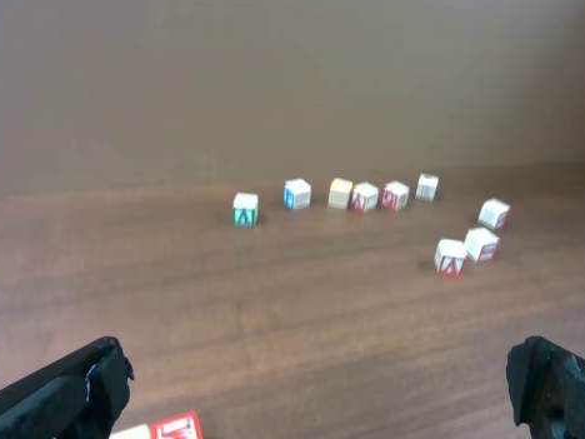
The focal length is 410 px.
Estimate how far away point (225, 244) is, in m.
0.492
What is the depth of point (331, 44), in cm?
59.4
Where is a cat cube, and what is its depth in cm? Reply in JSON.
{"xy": [450, 253], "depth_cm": 48.3}
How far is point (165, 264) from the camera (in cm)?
44.7
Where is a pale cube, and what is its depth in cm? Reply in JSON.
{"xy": [494, 211], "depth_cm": 60.4}
